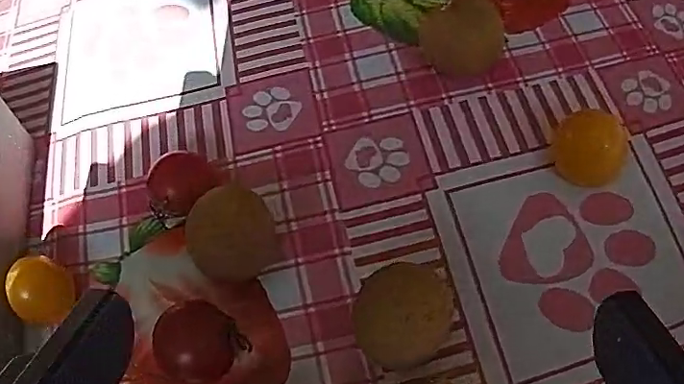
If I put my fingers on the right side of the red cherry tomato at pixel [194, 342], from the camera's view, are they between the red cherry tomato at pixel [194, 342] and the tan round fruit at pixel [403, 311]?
yes
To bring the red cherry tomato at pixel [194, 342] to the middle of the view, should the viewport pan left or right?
left
